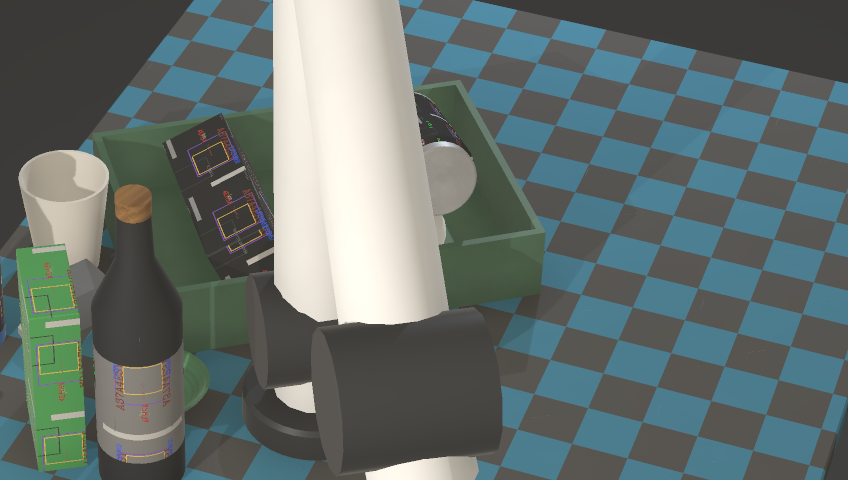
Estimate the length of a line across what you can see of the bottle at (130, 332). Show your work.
Real span ≈ 7.5 cm
Opposite edges: (92, 333), (182, 331)
Span in the image = √((182 - 92)² + (333 - 331)²) = 90 px
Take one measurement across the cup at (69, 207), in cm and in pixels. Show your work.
Real span ≈ 7.5 cm
Opposite edges: (24, 202), (104, 211)
Span in the image = √((104 - 24)² + (211 - 202)²) = 81 px
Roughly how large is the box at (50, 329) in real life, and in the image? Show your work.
Real span ≈ 19.8 cm
Opposite edges: (45, 246), (60, 468)
Span in the image = √((60 - 45)² + (468 - 246)²) = 223 px
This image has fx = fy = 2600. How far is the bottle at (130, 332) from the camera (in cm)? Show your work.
Depth = focal length × real span / span in the image = 2600 × 7.5 / 90 = 216.7 cm
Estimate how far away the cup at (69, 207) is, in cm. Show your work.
Depth = focal length × real span / span in the image = 2600 × 7.5 / 81 = 240.7 cm
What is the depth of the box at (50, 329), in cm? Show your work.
Depth = focal length × real span / span in the image = 2600 × 19.8 / 223 = 230.9 cm
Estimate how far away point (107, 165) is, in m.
2.506
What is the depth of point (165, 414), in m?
2.208
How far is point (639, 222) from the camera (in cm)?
259.4
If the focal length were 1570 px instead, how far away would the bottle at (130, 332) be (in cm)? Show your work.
Depth = focal length × real span / span in the image = 1570 × 7.5 / 90 = 130.8 cm
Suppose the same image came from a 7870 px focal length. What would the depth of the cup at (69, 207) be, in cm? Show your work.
Depth = focal length × real span / span in the image = 7870 × 7.5 / 81 = 728.7 cm
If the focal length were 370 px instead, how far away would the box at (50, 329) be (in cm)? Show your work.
Depth = focal length × real span / span in the image = 370 × 19.8 / 223 = 32.9 cm
